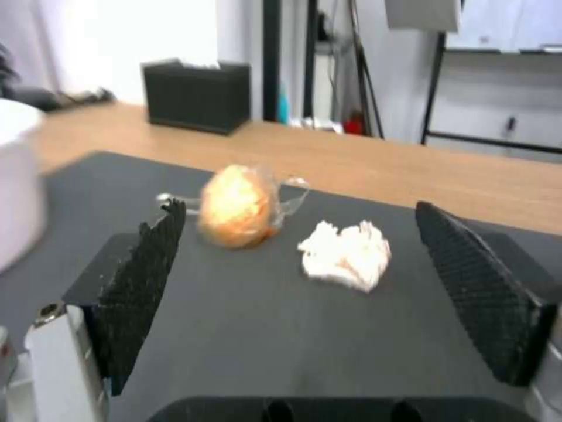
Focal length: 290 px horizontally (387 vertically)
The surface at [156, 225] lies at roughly 0.099 meters from the camera.
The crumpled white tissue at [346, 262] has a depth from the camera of 0.266 meters.
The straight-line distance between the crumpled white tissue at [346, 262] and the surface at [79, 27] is 0.876 meters.
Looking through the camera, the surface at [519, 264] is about 0.083 meters away.
